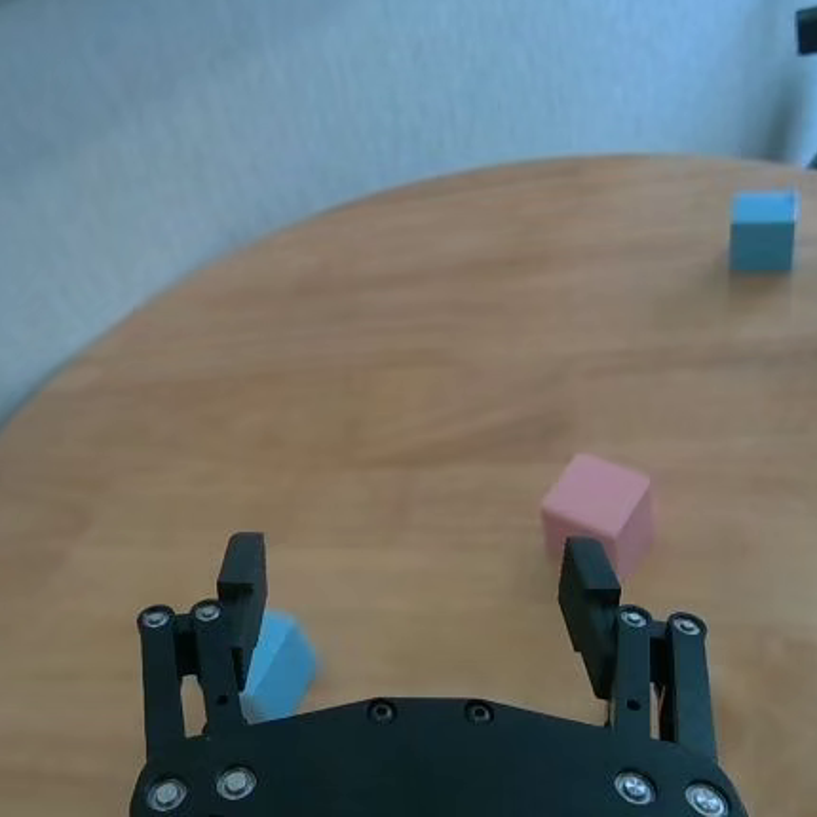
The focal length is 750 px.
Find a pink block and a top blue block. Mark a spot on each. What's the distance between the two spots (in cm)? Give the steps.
Pink block: at (597, 502), depth ≈ 26.8 cm
Top blue block: at (776, 208), depth ≈ 37.8 cm
Difference across the image ≈ 18.1 cm
Depth difference = 37.8 - 26.8 = 11.0 cm
Distance = √(difference across the image² + depth difference²) = √(18.1² + 11.0²) = 21.2 cm
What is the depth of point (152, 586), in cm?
33.5
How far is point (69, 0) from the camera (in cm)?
46.0
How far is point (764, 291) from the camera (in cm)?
37.7
